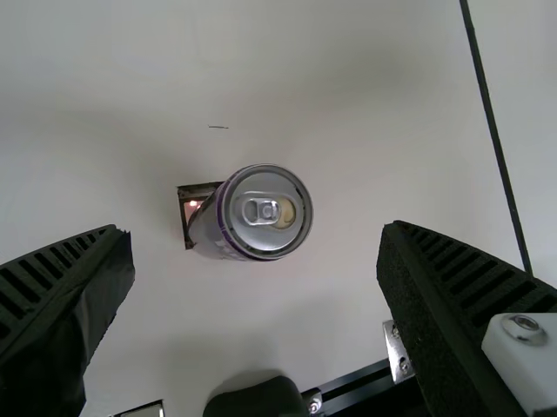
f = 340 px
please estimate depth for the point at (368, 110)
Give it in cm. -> Looks like 43.2 centimetres.
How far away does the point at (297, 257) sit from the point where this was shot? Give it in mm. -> Somewhere near 365 millimetres.
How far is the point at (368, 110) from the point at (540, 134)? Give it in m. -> 0.348 metres
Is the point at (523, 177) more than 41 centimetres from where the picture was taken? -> Yes.
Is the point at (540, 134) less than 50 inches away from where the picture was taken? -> Yes.
